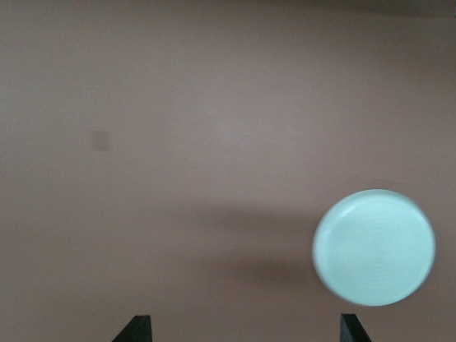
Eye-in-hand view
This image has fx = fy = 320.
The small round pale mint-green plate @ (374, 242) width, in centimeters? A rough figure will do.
Maybe 17 centimeters.
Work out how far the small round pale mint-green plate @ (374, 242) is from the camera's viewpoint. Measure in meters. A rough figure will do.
It's roughly 0.46 meters from the lens.
